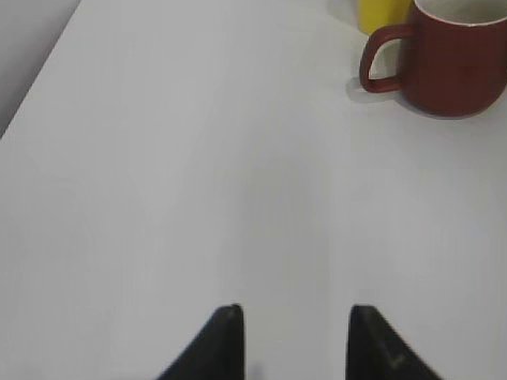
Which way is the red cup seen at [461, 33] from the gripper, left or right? right
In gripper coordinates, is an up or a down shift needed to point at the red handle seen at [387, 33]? up
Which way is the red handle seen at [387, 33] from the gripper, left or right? right
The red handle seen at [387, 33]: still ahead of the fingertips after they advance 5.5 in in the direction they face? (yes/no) Yes
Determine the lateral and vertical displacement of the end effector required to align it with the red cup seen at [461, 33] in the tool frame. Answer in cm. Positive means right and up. [11.9, 5.4]
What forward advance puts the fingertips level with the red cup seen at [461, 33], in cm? 28.5
